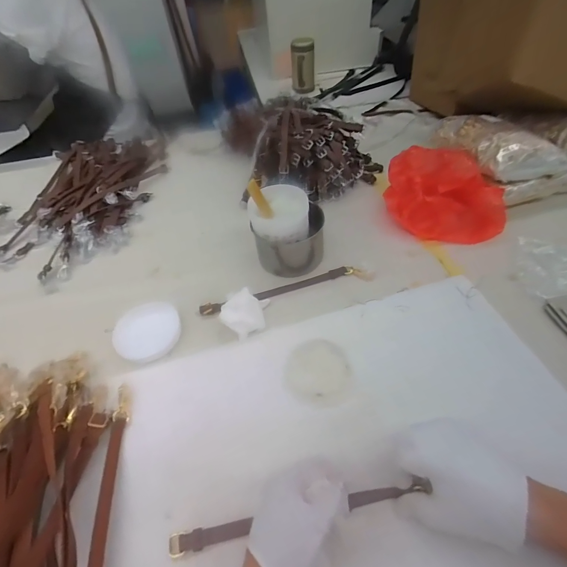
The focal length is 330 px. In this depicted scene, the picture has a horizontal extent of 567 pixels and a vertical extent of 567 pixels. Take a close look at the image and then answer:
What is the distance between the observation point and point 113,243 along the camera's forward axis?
749 millimetres

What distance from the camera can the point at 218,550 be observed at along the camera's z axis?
1.244 feet

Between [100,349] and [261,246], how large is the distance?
0.338 m

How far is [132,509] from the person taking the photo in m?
0.406

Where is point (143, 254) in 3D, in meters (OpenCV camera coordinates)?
(-0.315, -0.066, 0.750)

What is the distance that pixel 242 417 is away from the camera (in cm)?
47.0

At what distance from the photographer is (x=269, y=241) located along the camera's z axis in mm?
599

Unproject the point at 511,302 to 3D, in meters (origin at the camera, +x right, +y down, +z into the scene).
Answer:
(0.407, 0.035, 0.596)

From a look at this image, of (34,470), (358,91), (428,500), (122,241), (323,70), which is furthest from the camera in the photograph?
(323,70)

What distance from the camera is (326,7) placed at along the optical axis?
4.261 feet

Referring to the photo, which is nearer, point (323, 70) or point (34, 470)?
point (34, 470)

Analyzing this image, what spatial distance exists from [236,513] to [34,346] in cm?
45.9

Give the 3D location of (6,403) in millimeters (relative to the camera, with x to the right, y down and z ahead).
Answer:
(-365, 159, 440)

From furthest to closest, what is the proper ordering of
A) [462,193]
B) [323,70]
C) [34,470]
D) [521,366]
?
[323,70]
[462,193]
[521,366]
[34,470]

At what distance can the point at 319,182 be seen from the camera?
2.597ft

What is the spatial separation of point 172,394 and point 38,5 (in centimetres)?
128.4

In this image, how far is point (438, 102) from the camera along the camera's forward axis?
1.081 meters

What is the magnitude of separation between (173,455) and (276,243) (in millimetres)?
365

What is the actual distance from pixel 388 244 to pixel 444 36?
31.25 inches

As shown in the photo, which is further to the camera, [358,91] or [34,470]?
[358,91]

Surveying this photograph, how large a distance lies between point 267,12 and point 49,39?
2.530ft

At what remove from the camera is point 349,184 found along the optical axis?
0.821m

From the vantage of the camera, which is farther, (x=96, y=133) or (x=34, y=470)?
(x=96, y=133)
